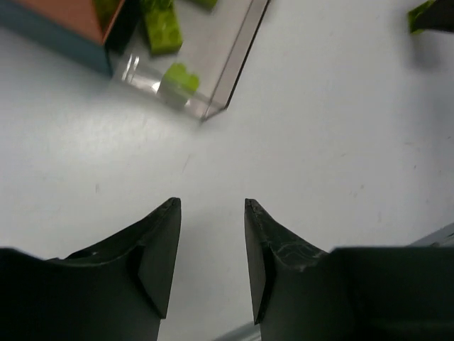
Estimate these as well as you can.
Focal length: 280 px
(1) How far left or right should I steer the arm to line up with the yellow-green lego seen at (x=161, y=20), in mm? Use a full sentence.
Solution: Seen from the wrist camera, the yellow-green lego seen at (x=161, y=20) is offset from the fingertips by 56mm to the left.
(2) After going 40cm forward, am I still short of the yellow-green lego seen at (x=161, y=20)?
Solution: nope
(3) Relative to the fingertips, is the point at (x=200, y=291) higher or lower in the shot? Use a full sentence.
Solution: In the shot, the point at (x=200, y=291) appears lower than the fingertips.
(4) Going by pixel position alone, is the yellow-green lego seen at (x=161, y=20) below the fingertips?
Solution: Nope.
